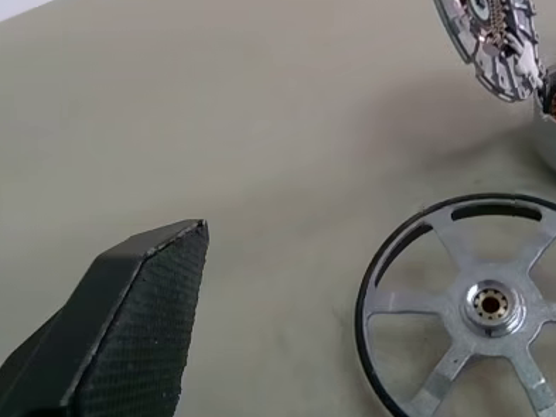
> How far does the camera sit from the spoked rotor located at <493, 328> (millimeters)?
The depth is 156 mm.
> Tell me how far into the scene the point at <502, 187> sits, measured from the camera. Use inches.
9.3 in, roughly.
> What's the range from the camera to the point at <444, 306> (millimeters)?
It's about 168 mm away.
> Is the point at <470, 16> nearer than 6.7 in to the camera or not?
no
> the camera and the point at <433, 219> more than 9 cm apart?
yes
